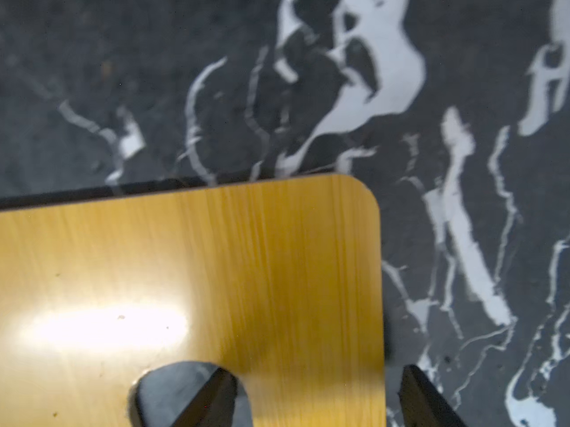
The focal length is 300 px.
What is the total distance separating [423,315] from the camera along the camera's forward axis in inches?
3.92

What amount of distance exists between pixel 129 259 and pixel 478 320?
11.6 cm

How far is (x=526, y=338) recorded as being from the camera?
0.339 ft

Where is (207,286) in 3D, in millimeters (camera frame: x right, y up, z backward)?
(-22, -20, -92)

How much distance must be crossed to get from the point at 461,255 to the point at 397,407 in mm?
59

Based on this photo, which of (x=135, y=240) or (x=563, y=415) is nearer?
(x=135, y=240)

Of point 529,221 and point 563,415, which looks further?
point 563,415

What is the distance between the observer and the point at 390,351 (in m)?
0.102

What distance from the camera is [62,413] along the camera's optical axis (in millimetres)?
101

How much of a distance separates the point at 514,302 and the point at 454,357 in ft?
0.094

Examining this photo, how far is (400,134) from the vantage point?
8.4 cm

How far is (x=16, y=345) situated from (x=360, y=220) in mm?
105

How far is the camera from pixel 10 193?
8.6 cm

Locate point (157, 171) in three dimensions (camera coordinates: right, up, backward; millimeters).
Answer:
(-34, 11, -86)

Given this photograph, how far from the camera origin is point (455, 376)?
0.349 ft

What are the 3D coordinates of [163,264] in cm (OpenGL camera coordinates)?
(-3.4, -1.3, -9.0)

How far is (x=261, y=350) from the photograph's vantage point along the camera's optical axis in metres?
0.097

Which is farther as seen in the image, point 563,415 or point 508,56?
point 563,415

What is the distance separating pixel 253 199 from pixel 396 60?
5.4 centimetres

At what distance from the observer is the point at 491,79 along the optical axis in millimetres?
81

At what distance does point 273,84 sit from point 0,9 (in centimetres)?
6.3
